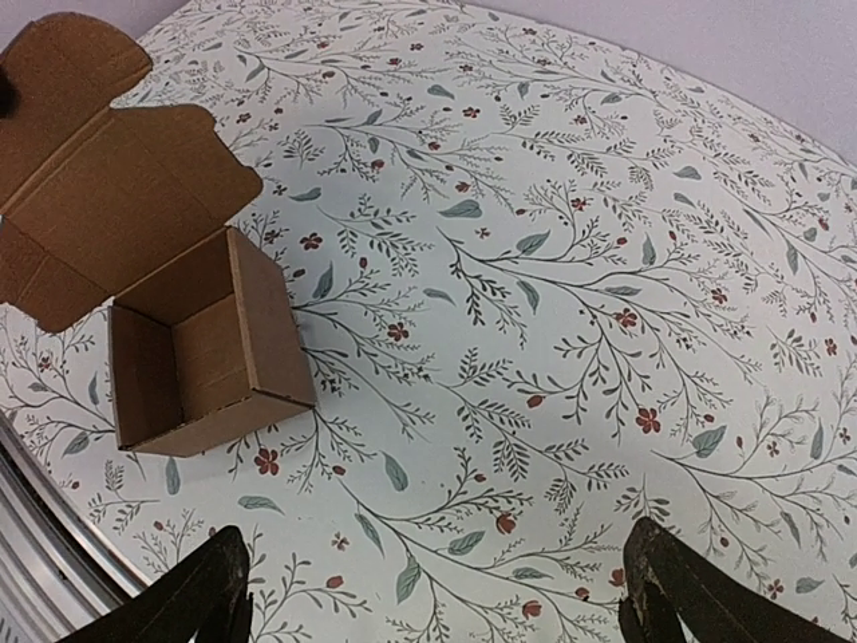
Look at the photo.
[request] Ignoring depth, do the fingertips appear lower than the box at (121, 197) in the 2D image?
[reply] Yes
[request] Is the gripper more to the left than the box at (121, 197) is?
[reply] No
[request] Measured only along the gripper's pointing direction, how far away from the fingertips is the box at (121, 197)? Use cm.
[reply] 13.7 centimetres
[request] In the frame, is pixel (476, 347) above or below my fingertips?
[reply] Above
